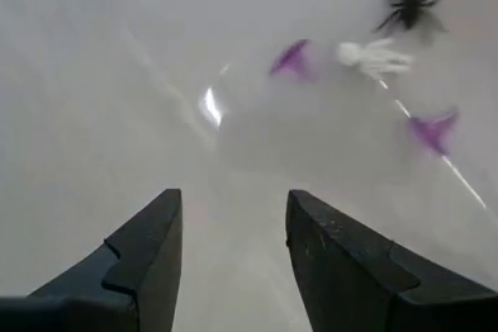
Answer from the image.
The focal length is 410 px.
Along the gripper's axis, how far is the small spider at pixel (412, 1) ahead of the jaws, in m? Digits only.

0.115

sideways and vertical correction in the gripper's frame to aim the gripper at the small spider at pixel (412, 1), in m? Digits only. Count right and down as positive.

[+0.090, -0.051]

